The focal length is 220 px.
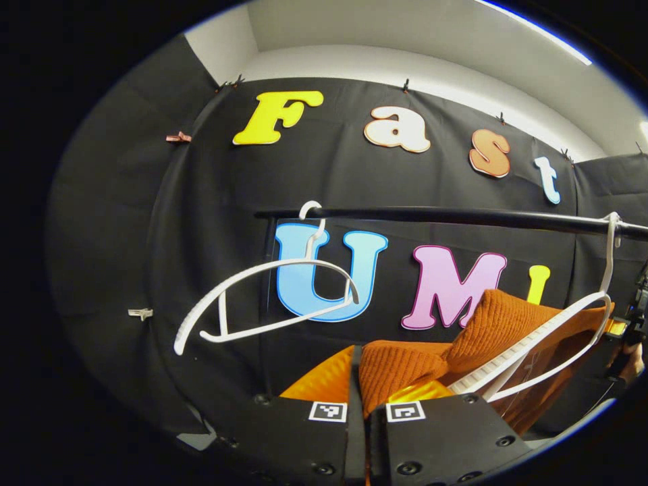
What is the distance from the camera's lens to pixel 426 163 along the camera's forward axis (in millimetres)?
616

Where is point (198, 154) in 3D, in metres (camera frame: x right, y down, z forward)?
(-0.524, -0.393, 0.688)

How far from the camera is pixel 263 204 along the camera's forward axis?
2.126ft

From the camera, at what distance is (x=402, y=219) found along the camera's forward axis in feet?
0.746

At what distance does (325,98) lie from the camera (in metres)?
0.678

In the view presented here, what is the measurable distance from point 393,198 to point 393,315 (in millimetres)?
403

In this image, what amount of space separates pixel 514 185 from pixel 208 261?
1166 mm

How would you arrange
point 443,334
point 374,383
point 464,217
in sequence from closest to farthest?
point 374,383 < point 464,217 < point 443,334

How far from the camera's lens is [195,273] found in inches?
25.78

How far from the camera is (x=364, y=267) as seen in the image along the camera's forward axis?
604 mm

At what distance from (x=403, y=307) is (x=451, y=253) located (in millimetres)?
243

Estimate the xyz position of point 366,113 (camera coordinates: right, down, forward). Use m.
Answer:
(0.131, -0.550, 0.655)

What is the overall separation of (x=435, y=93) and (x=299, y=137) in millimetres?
695

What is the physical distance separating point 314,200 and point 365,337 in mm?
494

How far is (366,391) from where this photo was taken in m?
0.078

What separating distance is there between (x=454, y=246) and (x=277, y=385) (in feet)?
2.711

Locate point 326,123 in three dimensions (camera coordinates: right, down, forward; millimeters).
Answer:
(-13, -478, 661)

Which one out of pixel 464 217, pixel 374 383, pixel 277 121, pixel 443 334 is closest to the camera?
pixel 374 383

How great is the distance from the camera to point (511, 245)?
553 mm

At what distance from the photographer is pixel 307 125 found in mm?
665

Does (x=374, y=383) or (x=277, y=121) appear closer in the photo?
(x=374, y=383)

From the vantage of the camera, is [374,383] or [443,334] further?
[443,334]

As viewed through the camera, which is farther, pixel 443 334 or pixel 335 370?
pixel 443 334
